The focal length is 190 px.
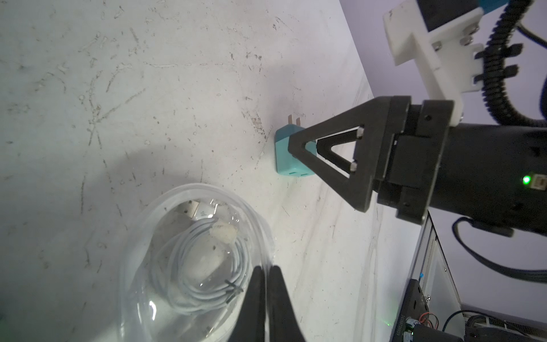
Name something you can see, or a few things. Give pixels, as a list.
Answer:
- glossy clear oval case (142, 225)
- coiled white cable (200, 266)

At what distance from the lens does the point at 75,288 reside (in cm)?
10.0

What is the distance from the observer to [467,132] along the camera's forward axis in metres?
0.12

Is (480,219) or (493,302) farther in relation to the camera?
(493,302)

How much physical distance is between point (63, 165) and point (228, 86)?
0.13m

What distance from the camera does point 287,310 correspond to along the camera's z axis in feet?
0.22

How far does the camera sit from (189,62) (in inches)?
6.58

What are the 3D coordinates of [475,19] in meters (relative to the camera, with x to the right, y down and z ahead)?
(0.126, -0.085, 0.117)

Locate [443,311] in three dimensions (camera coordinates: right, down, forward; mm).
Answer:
(393, 300, 432)

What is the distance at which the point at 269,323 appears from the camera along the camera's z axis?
0.227ft

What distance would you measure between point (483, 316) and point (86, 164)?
84.0 cm

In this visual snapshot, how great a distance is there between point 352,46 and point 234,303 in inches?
18.48

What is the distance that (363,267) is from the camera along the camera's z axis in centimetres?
27.0

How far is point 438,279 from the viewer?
45.0cm

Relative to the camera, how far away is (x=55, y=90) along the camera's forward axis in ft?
0.36

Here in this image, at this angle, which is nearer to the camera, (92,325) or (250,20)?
(92,325)

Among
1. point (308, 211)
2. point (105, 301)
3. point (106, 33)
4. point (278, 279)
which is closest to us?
point (278, 279)

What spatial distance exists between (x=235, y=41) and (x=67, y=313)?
0.23m
